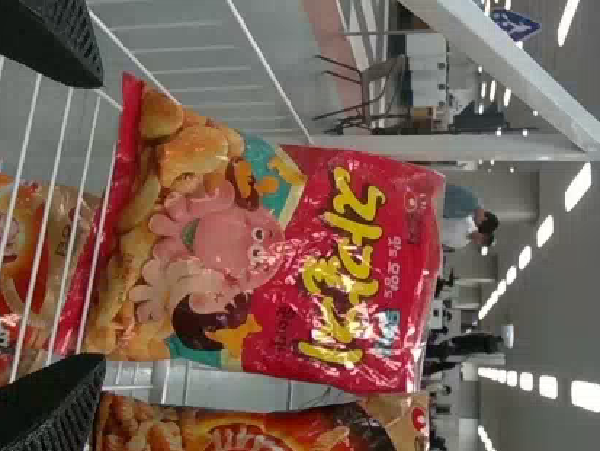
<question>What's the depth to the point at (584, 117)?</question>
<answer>About 0.344 meters from the camera.</answer>
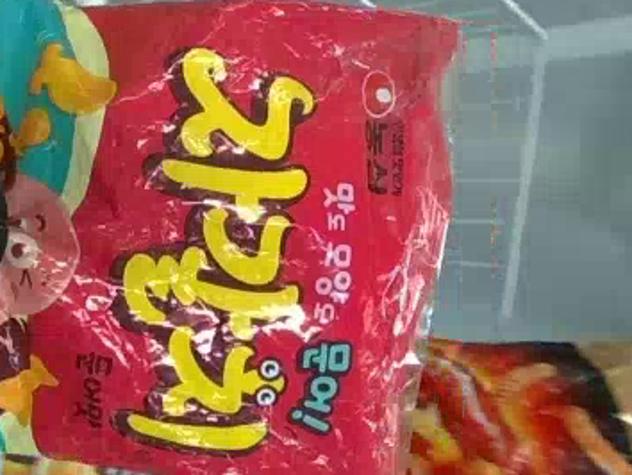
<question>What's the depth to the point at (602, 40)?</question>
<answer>About 0.426 meters from the camera.</answer>
